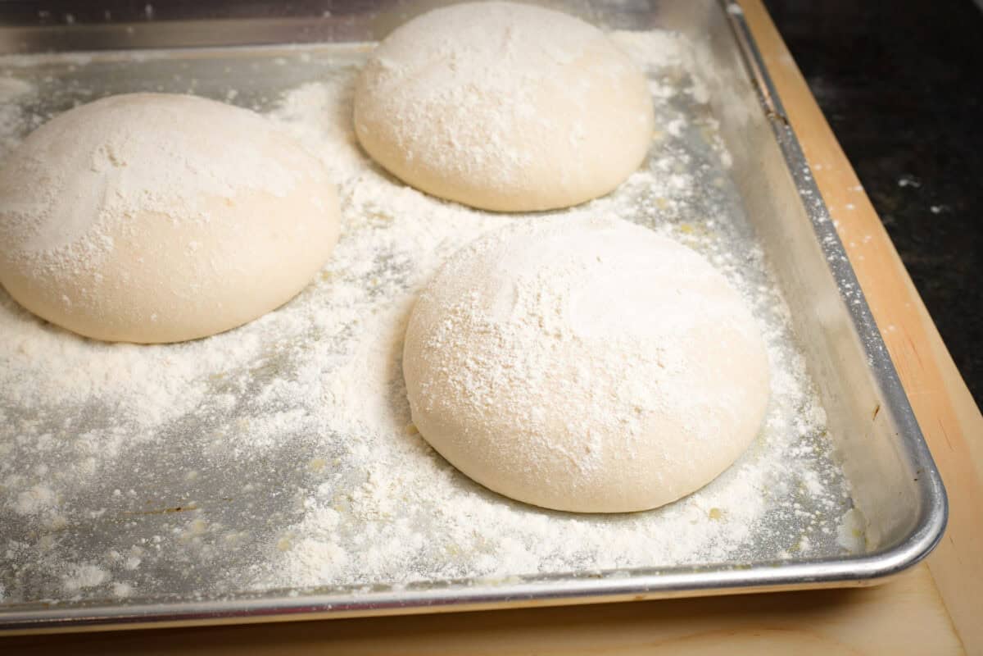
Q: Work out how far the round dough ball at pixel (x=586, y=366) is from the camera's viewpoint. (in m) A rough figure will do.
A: Maybe 0.38 m.
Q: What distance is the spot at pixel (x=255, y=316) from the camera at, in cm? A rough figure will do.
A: Depth: 43 cm.
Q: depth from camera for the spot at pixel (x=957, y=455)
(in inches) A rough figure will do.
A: The camera is 15 in from the spot at pixel (x=957, y=455).
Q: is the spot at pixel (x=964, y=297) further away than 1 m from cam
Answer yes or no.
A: No
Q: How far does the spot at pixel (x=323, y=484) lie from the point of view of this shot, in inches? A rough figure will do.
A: It's roughly 15 in from the lens.
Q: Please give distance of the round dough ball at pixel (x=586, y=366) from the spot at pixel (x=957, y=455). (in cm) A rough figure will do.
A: Just about 13 cm.
